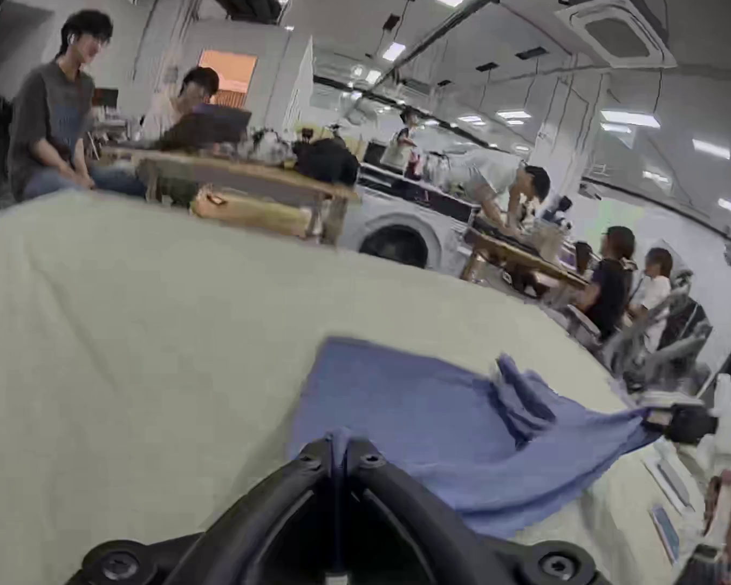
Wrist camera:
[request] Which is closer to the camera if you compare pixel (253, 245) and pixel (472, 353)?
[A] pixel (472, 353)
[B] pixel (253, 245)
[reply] A
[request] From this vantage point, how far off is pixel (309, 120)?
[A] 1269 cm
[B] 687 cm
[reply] B
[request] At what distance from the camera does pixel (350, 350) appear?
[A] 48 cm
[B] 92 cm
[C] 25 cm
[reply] A
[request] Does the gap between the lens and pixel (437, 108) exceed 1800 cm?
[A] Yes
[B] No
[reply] B
